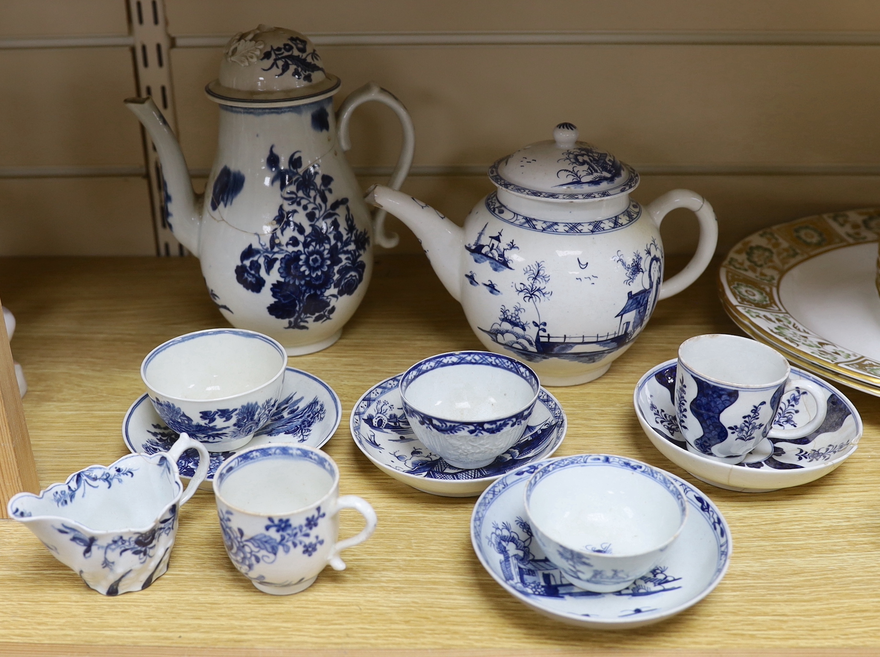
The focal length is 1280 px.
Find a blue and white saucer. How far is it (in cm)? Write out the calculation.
Pixel: (587, 606)
Opposite edges: (474, 548), (723, 576)
Size in pixels = sqrt((723 - 474)^2 + (576 - 548)^2) = 251 px
Physical size: about 12.0 cm
Distance = focal length * physical size / size in pixels = 1280 * 12.0 / 251 = 61.2 cm
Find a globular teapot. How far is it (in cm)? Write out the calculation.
Pixel: (557, 255)
Opposite edges: (367, 200), (702, 271)
Size in pixels = sqrt((702 - 367)^2 + (271 - 200)^2) = 342 px
Physical size: about 19.8 cm
Distance = focal length * physical size / size in pixels = 1280 * 19.8 / 342 = 74.1 cm
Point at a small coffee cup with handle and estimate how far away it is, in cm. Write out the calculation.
Pixel: (284, 514)
Opposite edges: (247, 449), (316, 578)
Size in pixels = sqrt((316 - 247)^2 + (578 - 449)^2) = 146 px
Physical size: about 6.9 cm
Distance = focal length * physical size / size in pixels = 1280 * 6.9 / 146 = 60.5 cm
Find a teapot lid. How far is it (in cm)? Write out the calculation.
Pixel: (563, 169)
Opposite edges: (489, 167), (637, 172)
Size in pixels = sqrt((637 - 489)^2 + (172 - 167)^2) = 148 px
Physical size: about 8.4 cm
Distance = focal length * physical size / size in pixels = 1280 * 8.4 / 148 = 72.6 cm
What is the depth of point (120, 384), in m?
0.782
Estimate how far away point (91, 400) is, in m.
0.765
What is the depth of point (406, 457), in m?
0.701
